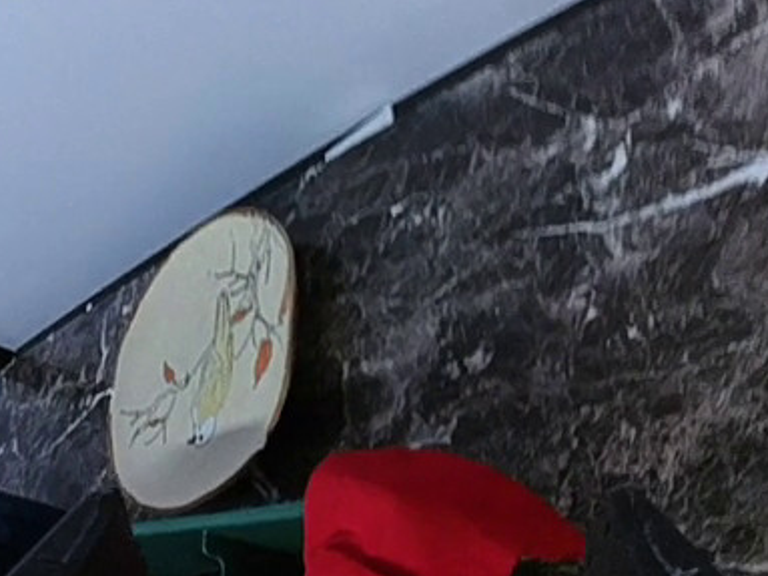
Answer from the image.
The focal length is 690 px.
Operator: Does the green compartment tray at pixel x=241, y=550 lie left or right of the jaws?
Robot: left
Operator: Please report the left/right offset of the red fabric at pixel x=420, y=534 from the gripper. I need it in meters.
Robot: right 0.016
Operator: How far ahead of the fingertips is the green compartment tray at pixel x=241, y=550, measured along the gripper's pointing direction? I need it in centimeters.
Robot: 11.4
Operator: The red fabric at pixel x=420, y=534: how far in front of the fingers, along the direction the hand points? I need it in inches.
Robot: 2.6
